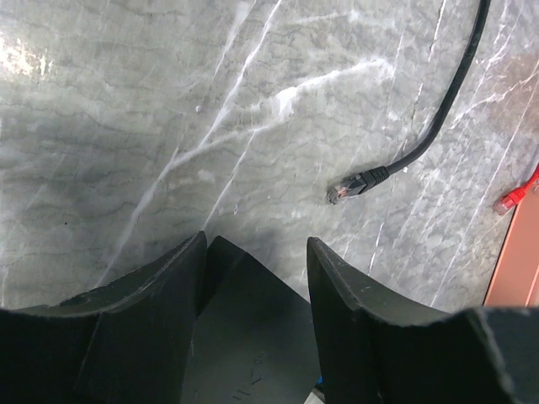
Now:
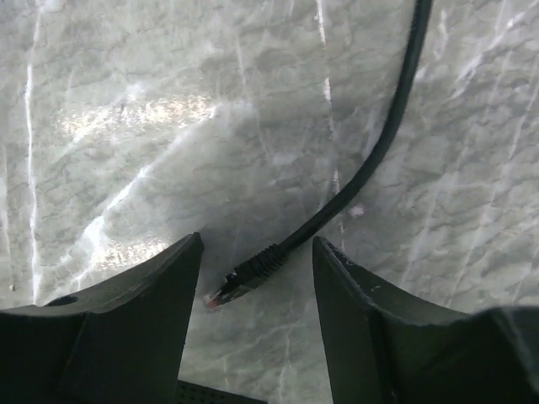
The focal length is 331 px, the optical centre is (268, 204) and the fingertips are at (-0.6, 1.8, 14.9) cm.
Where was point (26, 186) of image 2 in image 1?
[261, 26]
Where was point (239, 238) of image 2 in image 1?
[356, 156]
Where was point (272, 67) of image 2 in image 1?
[408, 58]
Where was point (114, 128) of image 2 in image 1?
[333, 30]
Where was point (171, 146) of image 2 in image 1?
[353, 68]
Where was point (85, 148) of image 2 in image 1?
[312, 29]
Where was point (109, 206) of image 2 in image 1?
[304, 84]
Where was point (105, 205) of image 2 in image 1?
[302, 81]
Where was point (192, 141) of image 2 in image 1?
[363, 73]
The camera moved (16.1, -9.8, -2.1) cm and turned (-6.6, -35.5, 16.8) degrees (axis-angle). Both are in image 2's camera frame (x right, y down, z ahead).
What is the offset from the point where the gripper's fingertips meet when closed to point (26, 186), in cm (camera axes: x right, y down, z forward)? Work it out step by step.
Same point in image 1: (261, 26)
Lens distortion: small
Without the rotation = (261, 26) rotated by (6.6, 35.5, -16.8) degrees = (421, -82)
Parallax in x = 421 - 26 = 395 px
Pixels from centre = 421 - 268 = 153 px
Depth = (focal length * move right - pixels from centre * move ahead) / parallax = (331 * 16.1 - 153 * (-2.1)) / 395 = (5329.1 - (-321.3)) / 395 = 5650.4 / 395 = 14.3 cm
Right of the camera = (x - centre x) * depth / focal length = (26 - 268) * 14.3 / 331 = -10.5 cm
Down from the camera = (y - centre y) * depth / focal length = (186 - 204) * 14.3 / 331 = -0.8 cm
From the fingertips = (right, down, depth) - fingertips = (-10.5, -0.8, 14.3) - (-0.6, 1.8, 14.9) = (-9.9, -2.6, -0.6) cm
Between the fingers? no
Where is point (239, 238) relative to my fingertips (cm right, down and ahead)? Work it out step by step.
Same point in image 1: (356, 156)
Lens distortion: small
Without the rotation = (356, 156) rotated by (6.6, 35.5, -16.8) degrees = (633, 3)
Parallax in x = 633 - 239 = 394 px
Pixels from centre = 633 - 268 = 365 px
Depth = (focal length * move right - pixels from centre * move ahead) / parallax = (331 * 16.1 - 365 * (-2.1)) / 394 = (5329.1 - (-766.5)) / 394 = 6095.6 / 394 = 15.5 cm
Right of the camera = (x - centre x) * depth / focal length = (239 - 268) * 15.5 / 331 = -1.4 cm
Down from the camera = (y - centre y) * depth / focal length = (238 - 204) * 15.5 / 331 = 1.6 cm
From the fingertips = (right, down, depth) - fingertips = (-1.4, 1.6, 15.5) - (-0.6, 1.8, 14.9) = (-0.8, -0.2, 0.6) cm
Between the fingers? yes
